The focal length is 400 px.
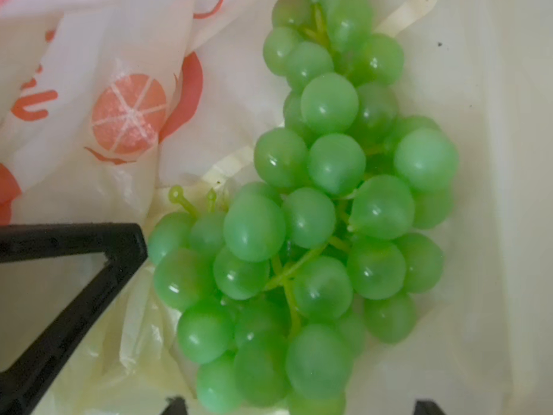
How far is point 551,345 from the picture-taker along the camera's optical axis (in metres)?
0.136

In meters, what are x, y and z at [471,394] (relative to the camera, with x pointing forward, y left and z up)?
(0.142, -0.071, -0.063)

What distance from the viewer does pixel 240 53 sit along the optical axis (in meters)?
0.186

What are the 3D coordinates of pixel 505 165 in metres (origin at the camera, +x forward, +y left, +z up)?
(0.147, -0.087, 0.015)

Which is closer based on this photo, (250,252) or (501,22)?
(250,252)

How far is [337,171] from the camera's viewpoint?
0.125 m

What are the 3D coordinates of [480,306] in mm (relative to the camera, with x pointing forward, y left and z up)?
(144, -76, -34)

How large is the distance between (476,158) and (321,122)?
2.59 inches

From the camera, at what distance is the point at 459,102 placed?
0.505ft

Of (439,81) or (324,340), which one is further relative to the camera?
(439,81)

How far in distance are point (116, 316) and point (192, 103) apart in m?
0.097

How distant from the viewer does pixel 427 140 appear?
4.88 inches

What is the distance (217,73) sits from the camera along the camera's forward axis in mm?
189

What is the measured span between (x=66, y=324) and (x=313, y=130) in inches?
4.14

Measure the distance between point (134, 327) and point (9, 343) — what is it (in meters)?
0.053

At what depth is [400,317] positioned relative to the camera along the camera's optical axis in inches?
5.10

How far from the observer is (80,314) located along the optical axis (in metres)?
0.147

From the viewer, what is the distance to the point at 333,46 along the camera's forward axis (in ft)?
0.494

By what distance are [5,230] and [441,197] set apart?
141mm

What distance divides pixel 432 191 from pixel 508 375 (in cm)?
6.9

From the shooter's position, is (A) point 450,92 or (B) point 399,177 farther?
(A) point 450,92
